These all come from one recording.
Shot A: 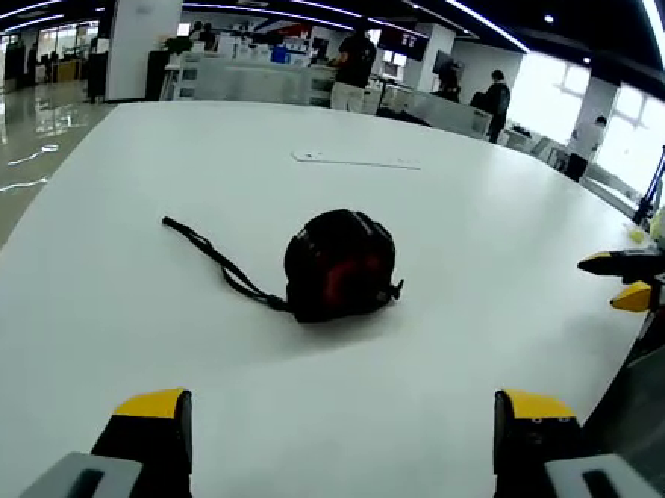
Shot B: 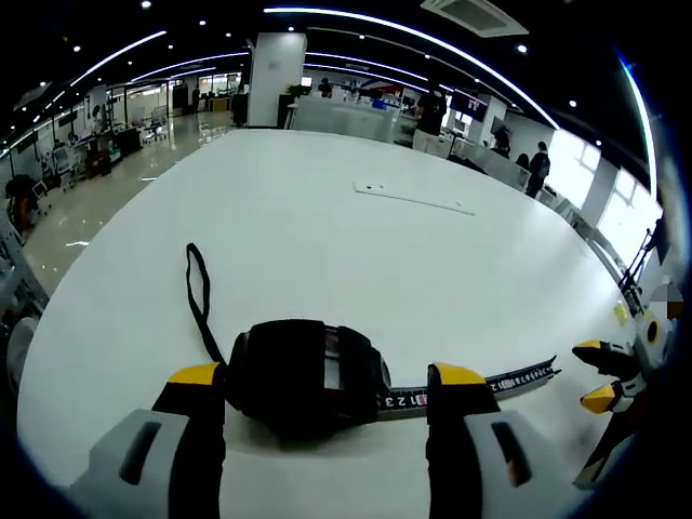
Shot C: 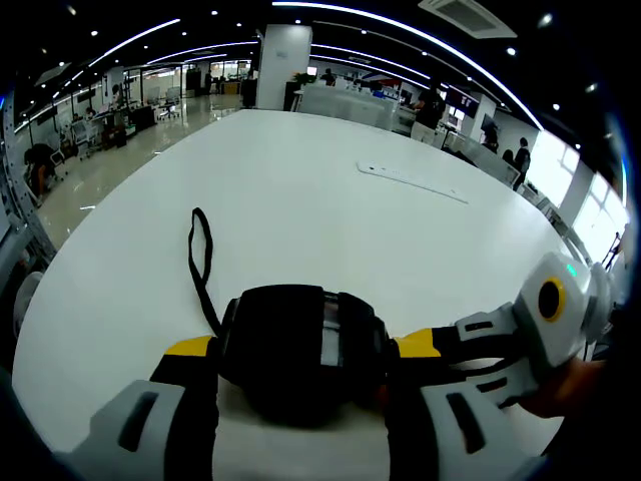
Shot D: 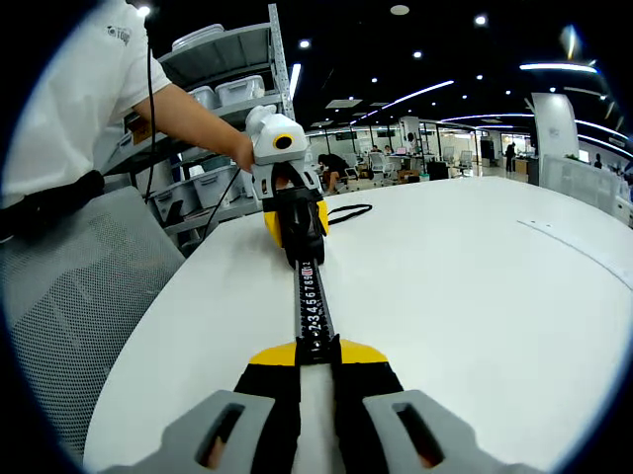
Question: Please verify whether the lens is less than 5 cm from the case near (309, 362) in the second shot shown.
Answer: no

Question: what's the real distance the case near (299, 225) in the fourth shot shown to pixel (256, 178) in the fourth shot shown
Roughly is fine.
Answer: ~12 cm

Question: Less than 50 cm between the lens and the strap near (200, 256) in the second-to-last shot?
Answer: yes

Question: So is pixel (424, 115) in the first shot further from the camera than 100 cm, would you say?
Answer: yes

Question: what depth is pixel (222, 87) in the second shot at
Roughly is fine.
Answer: I'd say 373 cm.

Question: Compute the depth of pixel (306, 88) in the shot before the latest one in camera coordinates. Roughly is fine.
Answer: Somewhere near 83 cm.

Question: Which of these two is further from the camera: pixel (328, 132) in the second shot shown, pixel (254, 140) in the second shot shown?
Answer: My answer is pixel (328, 132) in the second shot shown.

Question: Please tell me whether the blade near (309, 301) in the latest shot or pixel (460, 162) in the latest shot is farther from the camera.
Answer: Pixel (460, 162) in the latest shot, I'd say.

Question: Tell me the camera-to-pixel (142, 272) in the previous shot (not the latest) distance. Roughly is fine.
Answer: Approximately 16 cm.

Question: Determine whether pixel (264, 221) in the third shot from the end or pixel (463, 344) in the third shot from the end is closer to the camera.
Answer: The closer one is pixel (463, 344) in the third shot from the end.

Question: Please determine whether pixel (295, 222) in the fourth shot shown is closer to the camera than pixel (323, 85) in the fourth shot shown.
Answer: yes

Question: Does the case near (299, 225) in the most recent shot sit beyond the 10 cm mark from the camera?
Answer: yes

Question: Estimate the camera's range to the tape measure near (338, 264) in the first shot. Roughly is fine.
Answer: Approximately 22 cm.

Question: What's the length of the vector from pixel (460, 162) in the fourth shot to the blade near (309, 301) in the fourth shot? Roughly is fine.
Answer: I'd say 616 cm.

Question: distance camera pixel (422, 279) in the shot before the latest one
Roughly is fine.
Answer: It's about 21 cm away.

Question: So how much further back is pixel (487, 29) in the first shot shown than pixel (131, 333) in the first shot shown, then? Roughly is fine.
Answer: About 472 cm.

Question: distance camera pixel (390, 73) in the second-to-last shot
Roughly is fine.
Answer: Approximately 439 cm.

